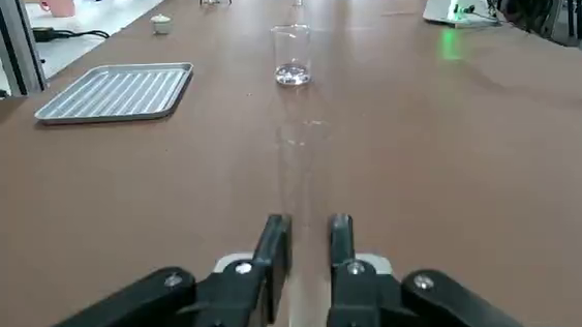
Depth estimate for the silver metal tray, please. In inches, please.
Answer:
27.9 in
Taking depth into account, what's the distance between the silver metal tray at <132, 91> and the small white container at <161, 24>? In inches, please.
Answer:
18.6 in
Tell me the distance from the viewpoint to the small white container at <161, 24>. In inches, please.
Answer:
43.9 in
